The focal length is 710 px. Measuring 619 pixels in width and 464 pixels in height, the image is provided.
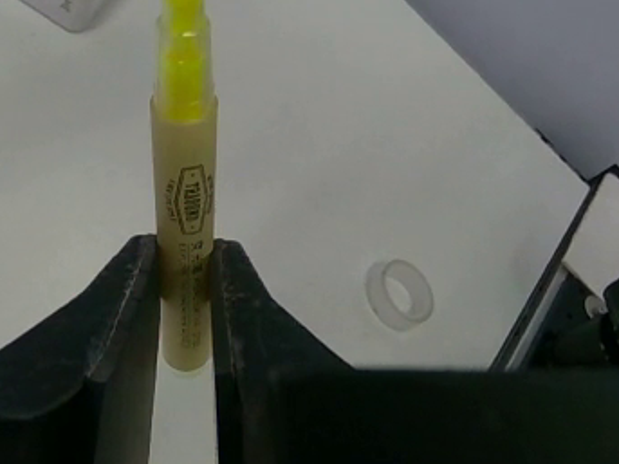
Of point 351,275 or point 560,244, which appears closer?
point 351,275

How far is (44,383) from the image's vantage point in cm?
7.2

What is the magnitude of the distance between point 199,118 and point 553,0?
74.8 centimetres

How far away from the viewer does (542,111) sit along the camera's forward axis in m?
0.838

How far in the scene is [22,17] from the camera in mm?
499

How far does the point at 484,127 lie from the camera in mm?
746

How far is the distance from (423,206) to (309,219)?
0.126 metres

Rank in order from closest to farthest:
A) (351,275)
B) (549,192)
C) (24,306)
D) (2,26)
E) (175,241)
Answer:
(175,241) → (24,306) → (2,26) → (351,275) → (549,192)

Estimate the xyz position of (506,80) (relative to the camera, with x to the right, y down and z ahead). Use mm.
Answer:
(225, -176, 839)

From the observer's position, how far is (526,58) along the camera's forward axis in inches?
32.07

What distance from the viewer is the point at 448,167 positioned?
68.3 cm

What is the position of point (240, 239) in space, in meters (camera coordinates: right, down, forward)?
(-0.051, 0.005, 0.517)

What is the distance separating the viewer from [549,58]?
0.801 m

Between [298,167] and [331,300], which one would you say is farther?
[298,167]

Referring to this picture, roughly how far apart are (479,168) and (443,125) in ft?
0.178

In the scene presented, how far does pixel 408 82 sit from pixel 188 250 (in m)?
0.620

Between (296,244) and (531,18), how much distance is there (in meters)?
0.425

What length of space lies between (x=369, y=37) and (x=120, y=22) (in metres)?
0.273

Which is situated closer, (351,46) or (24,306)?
(24,306)

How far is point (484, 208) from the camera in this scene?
0.683 m

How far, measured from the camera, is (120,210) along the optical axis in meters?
0.473

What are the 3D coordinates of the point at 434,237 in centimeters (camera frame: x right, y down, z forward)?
(10.5, 0.4, 62.7)

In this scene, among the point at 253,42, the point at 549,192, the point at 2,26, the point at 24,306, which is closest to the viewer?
the point at 24,306
